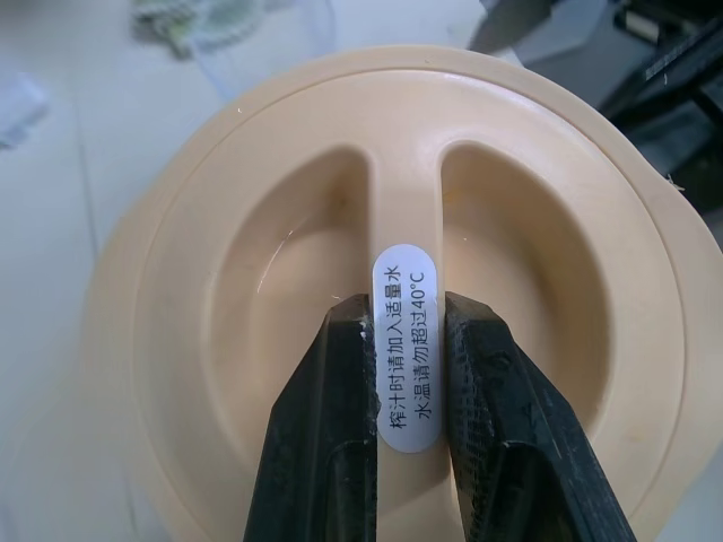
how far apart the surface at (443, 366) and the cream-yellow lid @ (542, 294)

approx 4.5 cm

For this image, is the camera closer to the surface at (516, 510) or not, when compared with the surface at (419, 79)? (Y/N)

Y

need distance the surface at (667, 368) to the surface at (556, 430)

Just about 5.3 cm.

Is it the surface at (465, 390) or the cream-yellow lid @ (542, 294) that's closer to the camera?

The closer one is the surface at (465, 390).

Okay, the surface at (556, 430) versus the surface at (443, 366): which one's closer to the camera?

The surface at (556, 430) is closer.

